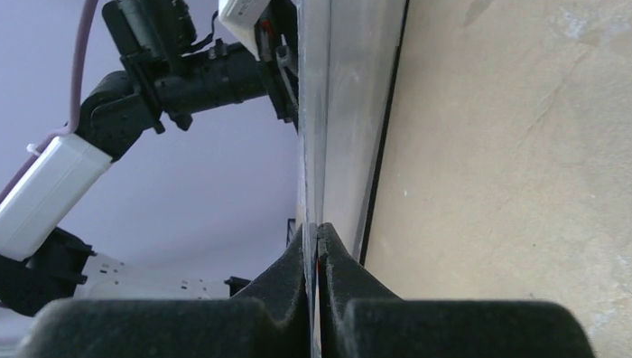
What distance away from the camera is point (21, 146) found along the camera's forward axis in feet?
2.379

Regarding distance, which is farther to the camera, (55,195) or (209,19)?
(209,19)

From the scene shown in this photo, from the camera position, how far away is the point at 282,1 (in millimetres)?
379

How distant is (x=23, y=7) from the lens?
666 millimetres

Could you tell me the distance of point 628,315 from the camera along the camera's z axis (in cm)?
14.7

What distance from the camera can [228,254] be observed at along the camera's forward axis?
884mm

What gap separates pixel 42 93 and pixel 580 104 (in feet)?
2.692

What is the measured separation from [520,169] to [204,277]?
2.642ft

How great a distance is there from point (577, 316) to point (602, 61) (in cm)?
11.0

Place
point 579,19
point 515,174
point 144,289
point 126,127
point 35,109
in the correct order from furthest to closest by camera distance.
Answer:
point 35,109 → point 144,289 → point 126,127 → point 515,174 → point 579,19

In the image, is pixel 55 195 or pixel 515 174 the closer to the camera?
pixel 515 174

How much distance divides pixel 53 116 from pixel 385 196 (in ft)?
2.179

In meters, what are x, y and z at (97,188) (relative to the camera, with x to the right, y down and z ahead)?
(-0.433, 0.019, 0.778)

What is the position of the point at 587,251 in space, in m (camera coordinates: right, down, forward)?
(0.117, 0.031, 0.165)

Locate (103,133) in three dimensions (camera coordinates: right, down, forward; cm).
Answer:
(-20.5, -4.4, 37.9)

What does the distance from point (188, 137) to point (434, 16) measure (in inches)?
23.59

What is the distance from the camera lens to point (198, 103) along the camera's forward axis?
38.9 centimetres

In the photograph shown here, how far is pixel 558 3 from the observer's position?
0.607 feet

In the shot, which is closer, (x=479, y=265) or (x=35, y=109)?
(x=479, y=265)

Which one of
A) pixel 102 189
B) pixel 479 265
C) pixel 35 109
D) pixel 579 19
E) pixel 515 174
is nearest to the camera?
pixel 579 19

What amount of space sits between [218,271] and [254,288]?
0.854 metres

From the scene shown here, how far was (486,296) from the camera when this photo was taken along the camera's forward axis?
228 millimetres

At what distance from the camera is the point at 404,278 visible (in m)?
0.331
